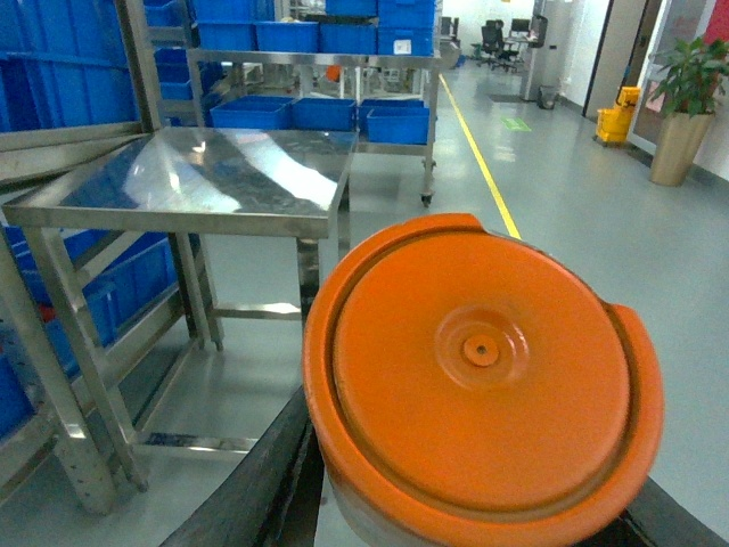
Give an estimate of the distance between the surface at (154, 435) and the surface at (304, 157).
735 mm.
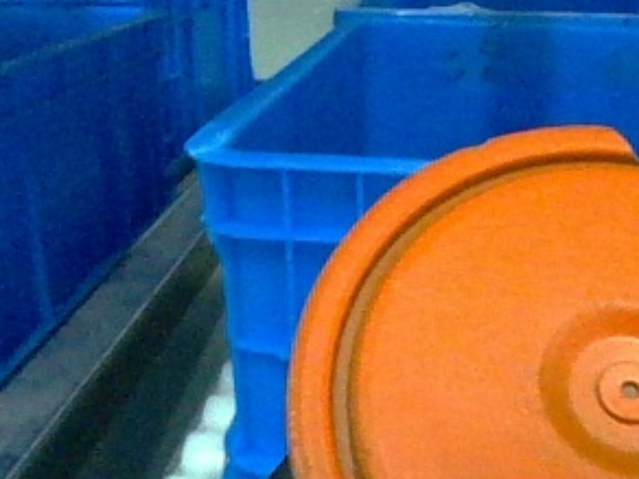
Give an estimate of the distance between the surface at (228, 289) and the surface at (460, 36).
405 mm.
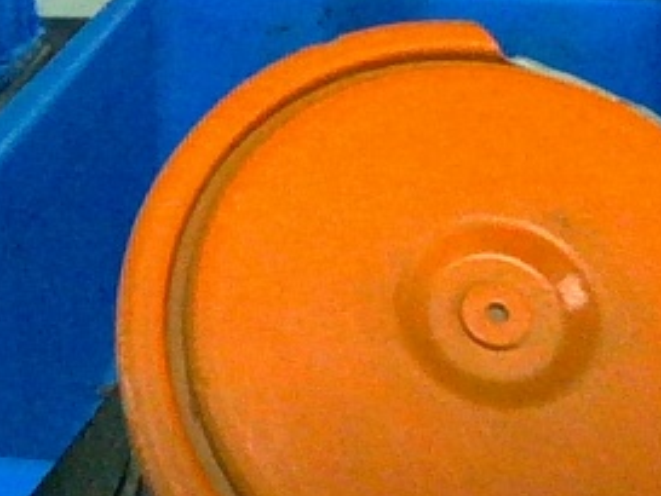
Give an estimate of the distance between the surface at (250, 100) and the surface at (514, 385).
26 mm.
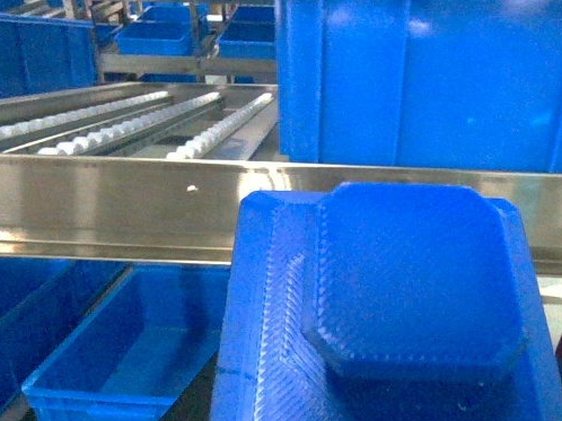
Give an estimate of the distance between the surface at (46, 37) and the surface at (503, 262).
1228 mm.
